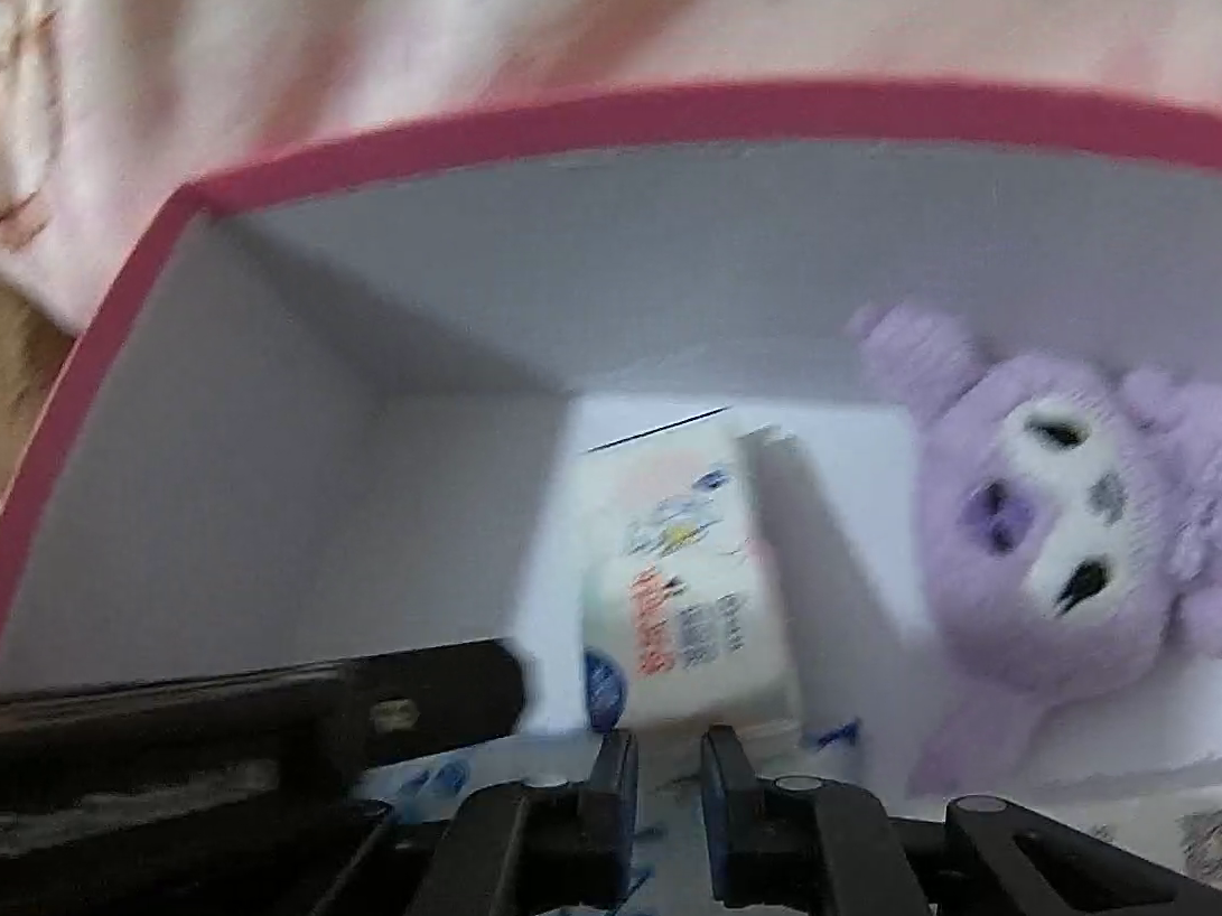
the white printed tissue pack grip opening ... 4.2cm
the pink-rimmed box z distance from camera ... 14.1cm
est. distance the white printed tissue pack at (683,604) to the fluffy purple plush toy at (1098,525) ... 9.0cm
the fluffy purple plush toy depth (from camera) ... 15.9cm
